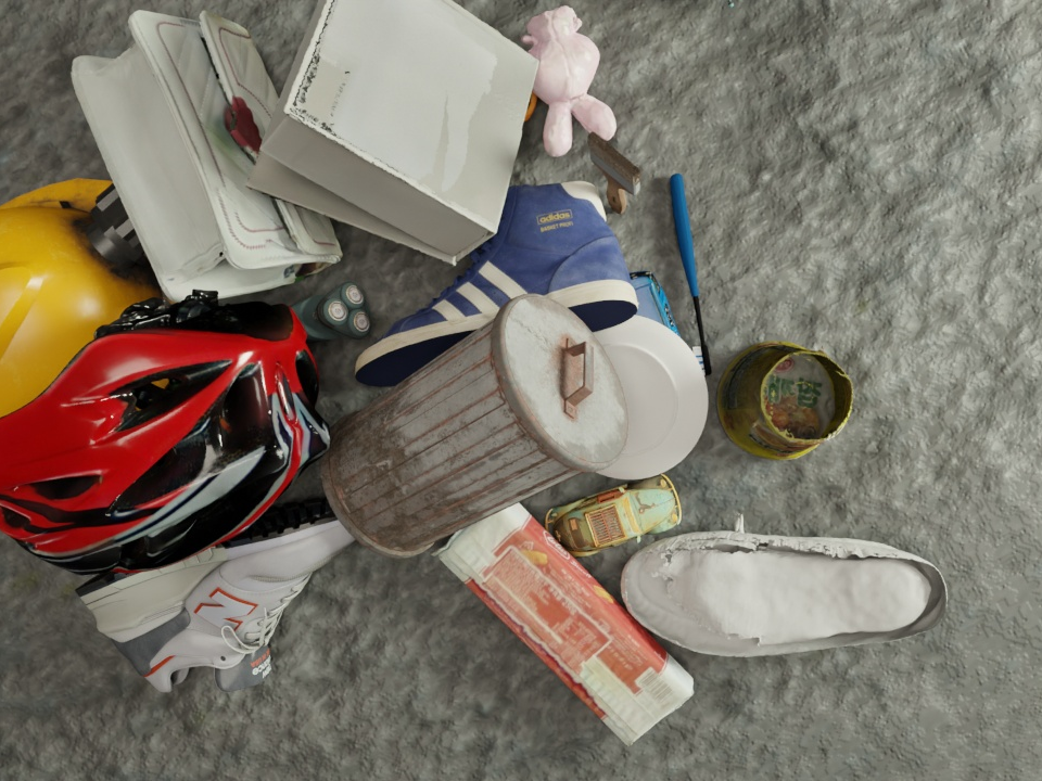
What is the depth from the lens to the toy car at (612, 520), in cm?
80.3
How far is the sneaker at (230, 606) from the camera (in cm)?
78.9
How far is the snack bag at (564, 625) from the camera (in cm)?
80.2
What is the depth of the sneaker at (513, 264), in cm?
78.1
